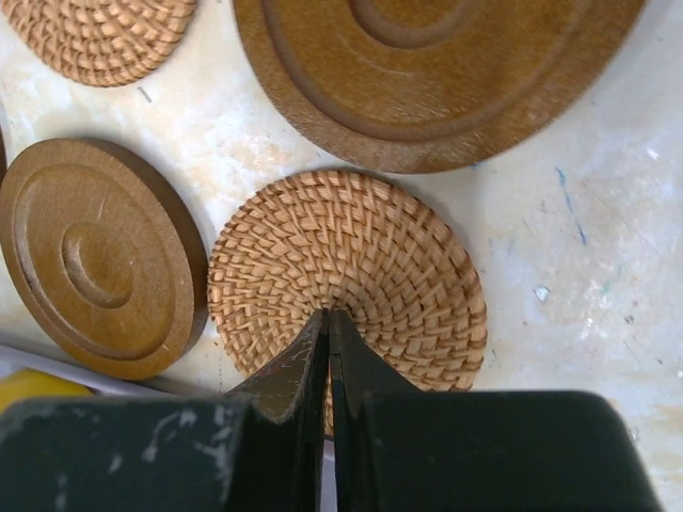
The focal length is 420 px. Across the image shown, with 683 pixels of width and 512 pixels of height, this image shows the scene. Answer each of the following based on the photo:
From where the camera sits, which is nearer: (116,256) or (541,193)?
(541,193)

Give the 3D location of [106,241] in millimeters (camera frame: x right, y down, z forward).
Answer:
(-102, -8, 180)

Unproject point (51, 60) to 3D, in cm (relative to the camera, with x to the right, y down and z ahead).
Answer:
(-11.2, -7.7, 16.0)

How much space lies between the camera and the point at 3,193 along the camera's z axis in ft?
0.613

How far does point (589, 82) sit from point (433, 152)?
0.041 meters

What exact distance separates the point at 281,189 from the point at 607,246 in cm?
10.4

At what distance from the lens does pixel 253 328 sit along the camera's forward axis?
168 millimetres

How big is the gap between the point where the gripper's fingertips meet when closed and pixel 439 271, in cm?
4.1

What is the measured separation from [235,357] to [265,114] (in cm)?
9.9

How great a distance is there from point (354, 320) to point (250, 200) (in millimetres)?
58

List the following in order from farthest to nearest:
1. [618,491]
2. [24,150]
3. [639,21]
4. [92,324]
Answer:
[92,324] > [24,150] > [639,21] > [618,491]

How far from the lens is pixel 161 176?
0.162 m

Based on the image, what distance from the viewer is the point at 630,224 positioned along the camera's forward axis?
117 mm

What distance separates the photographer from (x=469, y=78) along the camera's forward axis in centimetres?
11.2

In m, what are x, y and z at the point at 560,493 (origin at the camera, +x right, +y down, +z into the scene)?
(0.016, 0.017, 0.030)

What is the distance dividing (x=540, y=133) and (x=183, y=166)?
12.5 centimetres

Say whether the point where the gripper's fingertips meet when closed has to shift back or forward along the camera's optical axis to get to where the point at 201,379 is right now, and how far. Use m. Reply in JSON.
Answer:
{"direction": "forward", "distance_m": 0.045}

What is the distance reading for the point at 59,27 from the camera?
0.154m

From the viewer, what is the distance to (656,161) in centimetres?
11.0

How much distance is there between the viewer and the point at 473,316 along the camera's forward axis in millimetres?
138

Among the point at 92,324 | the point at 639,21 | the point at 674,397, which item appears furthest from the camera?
the point at 92,324

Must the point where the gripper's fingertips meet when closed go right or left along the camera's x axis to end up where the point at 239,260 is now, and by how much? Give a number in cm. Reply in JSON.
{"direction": "left", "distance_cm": 3.6}

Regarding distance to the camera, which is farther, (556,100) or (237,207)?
(237,207)

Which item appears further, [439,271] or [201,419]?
[439,271]

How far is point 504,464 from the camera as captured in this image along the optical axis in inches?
1.21

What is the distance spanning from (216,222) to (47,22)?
0.319 ft

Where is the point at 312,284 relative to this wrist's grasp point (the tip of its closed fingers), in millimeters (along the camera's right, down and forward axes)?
(-7, -11, 4)
